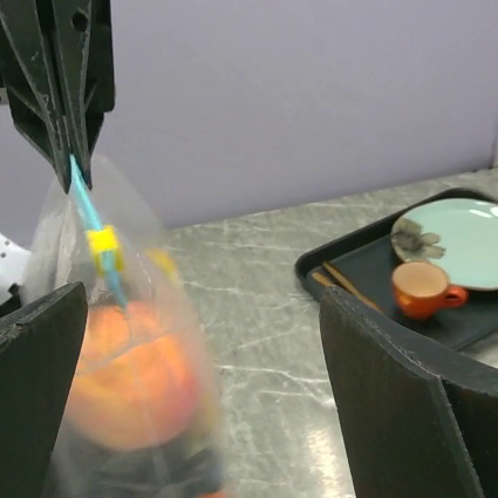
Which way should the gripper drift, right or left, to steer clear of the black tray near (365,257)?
left
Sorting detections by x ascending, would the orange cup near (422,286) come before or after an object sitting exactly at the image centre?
after
